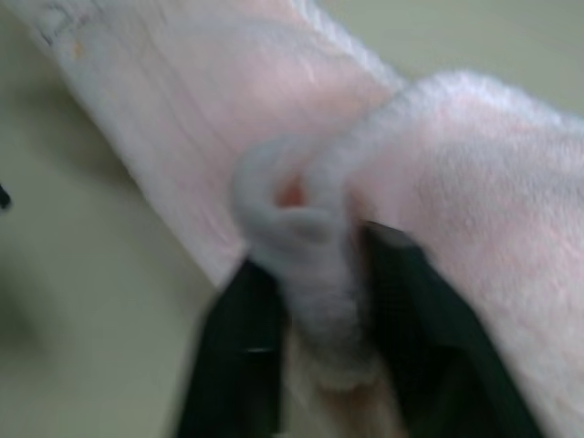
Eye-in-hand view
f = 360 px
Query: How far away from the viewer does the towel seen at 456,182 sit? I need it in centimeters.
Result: 9.5 cm from the camera.
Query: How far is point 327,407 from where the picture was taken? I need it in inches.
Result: Maybe 3.2 in.
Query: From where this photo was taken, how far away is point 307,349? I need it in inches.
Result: The camera is 2.8 in from point 307,349.
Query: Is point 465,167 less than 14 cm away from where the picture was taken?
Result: Yes.
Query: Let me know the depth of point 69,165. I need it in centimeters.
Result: Depth: 12.7 cm.
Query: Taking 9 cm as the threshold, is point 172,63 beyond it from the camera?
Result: Yes.
